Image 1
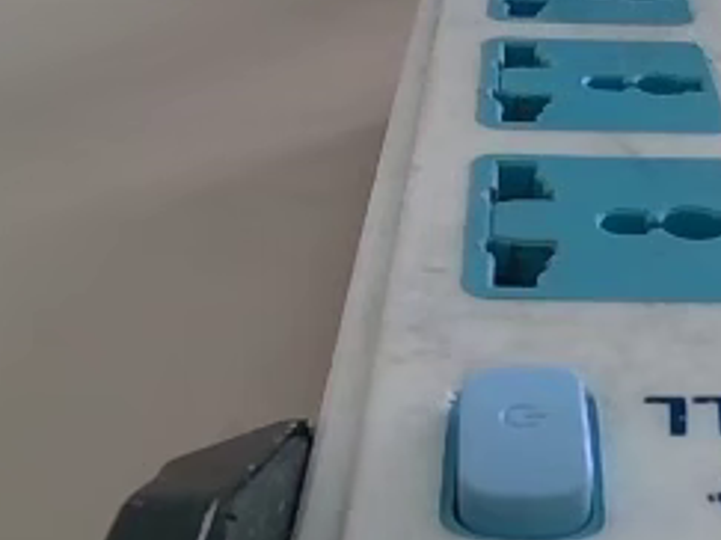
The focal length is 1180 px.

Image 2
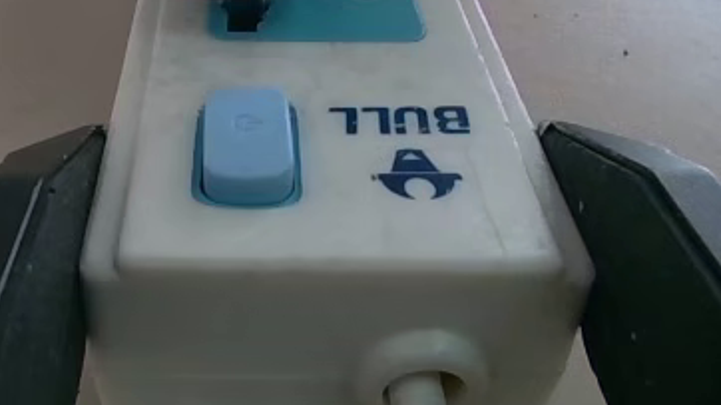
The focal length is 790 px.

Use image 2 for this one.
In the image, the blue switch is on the left.
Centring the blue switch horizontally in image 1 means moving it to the left.
